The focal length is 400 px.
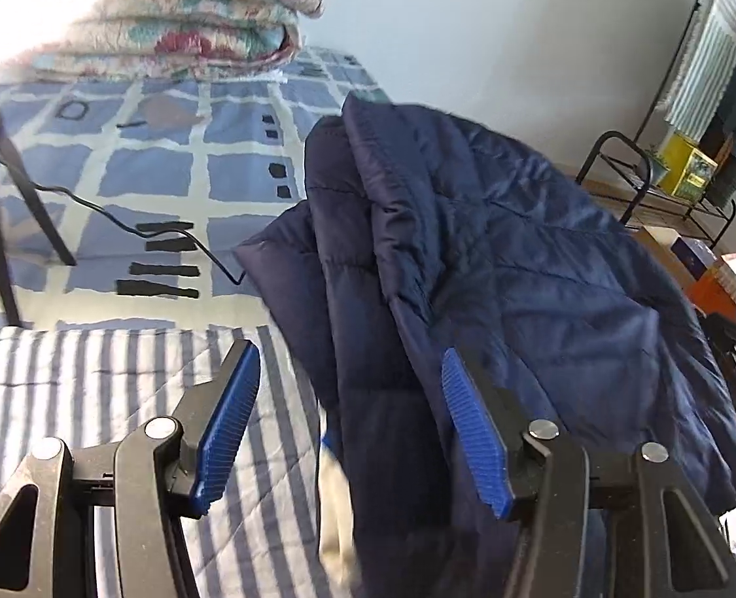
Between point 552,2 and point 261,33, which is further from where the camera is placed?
point 552,2

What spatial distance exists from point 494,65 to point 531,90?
0.687 ft

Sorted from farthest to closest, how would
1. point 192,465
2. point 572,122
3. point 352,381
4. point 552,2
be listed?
1. point 572,122
2. point 552,2
3. point 352,381
4. point 192,465

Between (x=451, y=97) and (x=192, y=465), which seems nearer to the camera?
(x=192, y=465)

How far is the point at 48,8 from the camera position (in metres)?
0.394

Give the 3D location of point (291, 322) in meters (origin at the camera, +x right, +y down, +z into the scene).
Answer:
(-0.035, 0.011, 0.182)

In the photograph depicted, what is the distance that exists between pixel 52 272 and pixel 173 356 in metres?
0.156

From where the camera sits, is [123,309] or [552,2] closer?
[123,309]

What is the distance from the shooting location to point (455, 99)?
50.36 inches

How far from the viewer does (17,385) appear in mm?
187

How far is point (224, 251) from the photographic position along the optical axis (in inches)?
12.93

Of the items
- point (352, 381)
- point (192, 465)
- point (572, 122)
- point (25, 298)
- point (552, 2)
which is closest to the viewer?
point (192, 465)

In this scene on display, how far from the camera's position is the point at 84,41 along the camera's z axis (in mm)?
467

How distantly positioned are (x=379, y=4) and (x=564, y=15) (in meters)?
0.710

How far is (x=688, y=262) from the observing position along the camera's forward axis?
1.169 metres

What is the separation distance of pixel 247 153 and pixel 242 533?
400mm

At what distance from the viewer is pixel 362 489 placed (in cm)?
14.2

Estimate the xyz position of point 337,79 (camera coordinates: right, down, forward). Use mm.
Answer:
(-55, -414, 685)

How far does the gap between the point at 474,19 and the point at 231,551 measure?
1421 millimetres

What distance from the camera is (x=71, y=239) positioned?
29.7 cm

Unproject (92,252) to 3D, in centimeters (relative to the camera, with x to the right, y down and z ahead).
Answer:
(-24.0, -3.4, 29.3)

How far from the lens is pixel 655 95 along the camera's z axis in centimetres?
138.0

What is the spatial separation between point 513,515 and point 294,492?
16.4 centimetres
